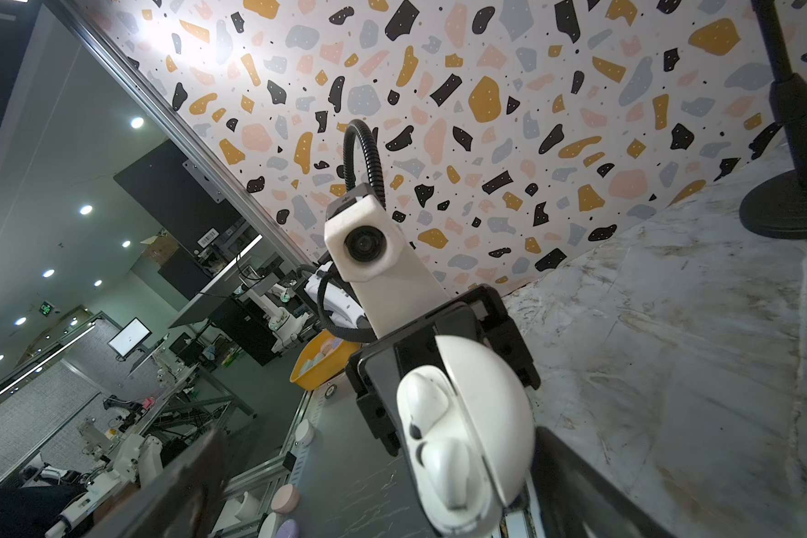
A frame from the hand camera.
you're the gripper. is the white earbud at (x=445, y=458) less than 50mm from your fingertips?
yes

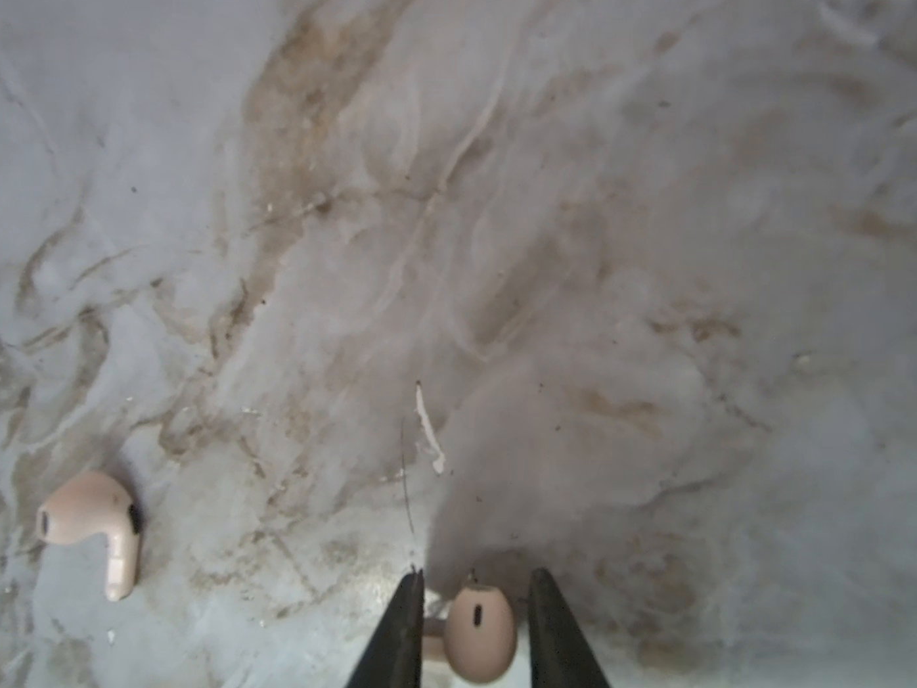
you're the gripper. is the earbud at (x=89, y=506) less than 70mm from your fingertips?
no

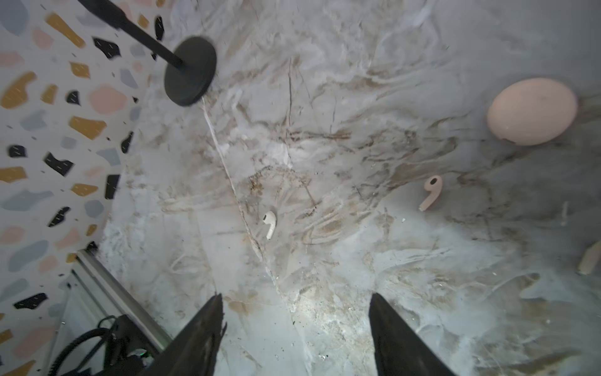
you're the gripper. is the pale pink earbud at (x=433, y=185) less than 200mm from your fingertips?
yes

